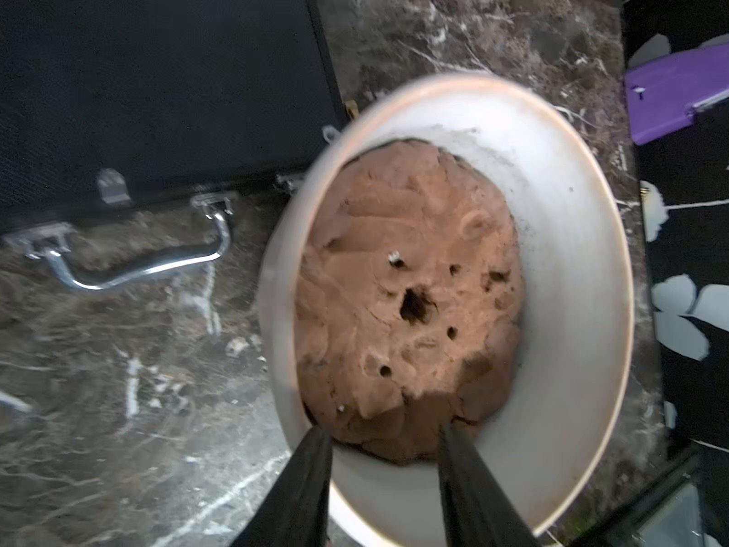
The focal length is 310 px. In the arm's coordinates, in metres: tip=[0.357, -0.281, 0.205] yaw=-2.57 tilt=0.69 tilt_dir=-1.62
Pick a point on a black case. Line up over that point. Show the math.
Black case: pixel (143, 95)
Going straight down, the gripper lands at: (290, 345)
Offset right in the image ≈ -0.093 m
Offset up in the image ≈ 0.149 m
Image right, in the arm's axes = (cos(yaw), sin(yaw)) = (cos(-2.57), sin(-2.57)) = (-0.841, -0.541)
Image up, in the arm's axes = (-sin(yaw), cos(yaw)) = (0.541, -0.841)
Move = offset right × image right + offset up × image up = -0.093 × (-0.841, -0.541) + 0.149 × (0.541, -0.841) = (0.159, -0.075) m
New position = tip + move = (0.357, -0.281) + (0.159, -0.075) = (0.516, -0.356) m
Distance to move = √(0.159² + (-0.075)²) = 0.176 m
Lined up to begin with (within 0.02 m)? 0.176 ≥ 0.02, so no
